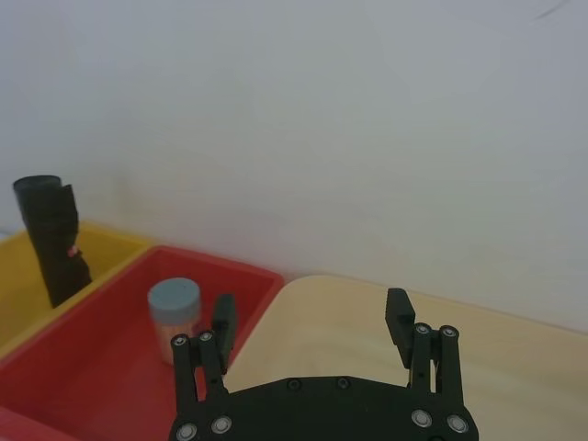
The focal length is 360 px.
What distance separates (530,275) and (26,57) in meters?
0.618

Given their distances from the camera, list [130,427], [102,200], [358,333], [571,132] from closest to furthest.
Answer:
[571,132]
[130,427]
[358,333]
[102,200]

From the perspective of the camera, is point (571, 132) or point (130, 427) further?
point (130, 427)

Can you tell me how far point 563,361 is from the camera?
0.345 m

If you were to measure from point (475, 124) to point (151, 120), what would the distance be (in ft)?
1.135

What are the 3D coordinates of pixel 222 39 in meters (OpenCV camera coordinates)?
(-0.071, -0.175, 0.348)

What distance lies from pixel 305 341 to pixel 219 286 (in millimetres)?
129

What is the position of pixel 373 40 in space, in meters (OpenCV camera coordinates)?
(0.065, -0.150, 0.299)

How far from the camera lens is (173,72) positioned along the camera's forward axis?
384 mm

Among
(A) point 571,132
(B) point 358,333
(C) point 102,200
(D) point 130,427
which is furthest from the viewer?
(C) point 102,200

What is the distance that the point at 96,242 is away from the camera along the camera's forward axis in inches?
19.58

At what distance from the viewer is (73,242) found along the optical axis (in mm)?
413

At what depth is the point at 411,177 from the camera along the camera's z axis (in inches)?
13.35

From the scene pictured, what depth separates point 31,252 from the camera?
461 mm

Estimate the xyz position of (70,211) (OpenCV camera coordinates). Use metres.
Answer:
(-0.245, -0.010, 0.390)

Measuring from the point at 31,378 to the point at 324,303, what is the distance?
297 mm

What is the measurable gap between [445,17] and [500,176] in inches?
5.41

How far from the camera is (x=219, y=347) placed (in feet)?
0.473

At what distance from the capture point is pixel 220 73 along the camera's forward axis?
365 mm

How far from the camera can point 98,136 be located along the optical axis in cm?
46.4

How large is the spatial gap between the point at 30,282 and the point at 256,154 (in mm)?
349

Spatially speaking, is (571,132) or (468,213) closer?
(571,132)

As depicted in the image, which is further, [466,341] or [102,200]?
[102,200]
